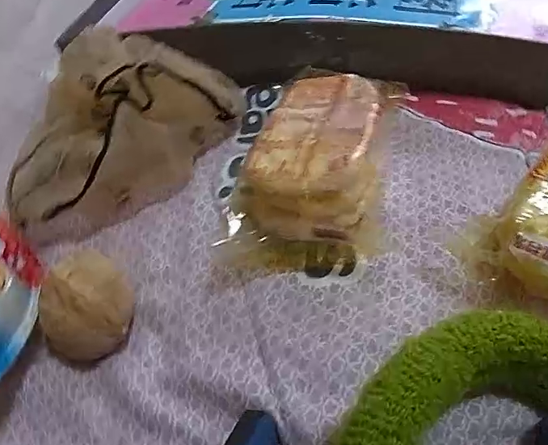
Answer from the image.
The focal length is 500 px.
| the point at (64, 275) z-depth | 14.2 centimeters |
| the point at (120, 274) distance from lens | 14.9 centimeters |
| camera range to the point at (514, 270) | 12.3 centimeters |
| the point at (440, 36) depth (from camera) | 19.5 centimeters |
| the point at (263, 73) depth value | 23.3 centimeters |
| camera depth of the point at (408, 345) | 10.7 centimeters |
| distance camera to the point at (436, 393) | 9.9 centimeters |
